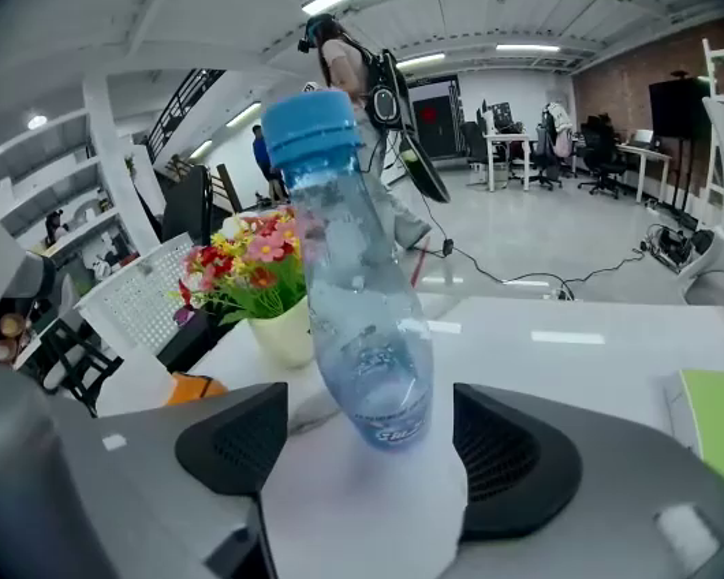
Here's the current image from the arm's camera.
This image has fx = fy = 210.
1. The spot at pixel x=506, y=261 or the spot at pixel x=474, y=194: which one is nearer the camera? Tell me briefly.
That's the spot at pixel x=506, y=261.
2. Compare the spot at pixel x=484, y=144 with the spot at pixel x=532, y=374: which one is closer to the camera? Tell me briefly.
The spot at pixel x=532, y=374 is closest.
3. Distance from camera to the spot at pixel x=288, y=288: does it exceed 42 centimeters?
no
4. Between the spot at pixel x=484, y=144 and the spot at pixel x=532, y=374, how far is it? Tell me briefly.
~318.3 centimeters
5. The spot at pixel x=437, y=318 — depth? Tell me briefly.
About 27.2 centimeters.
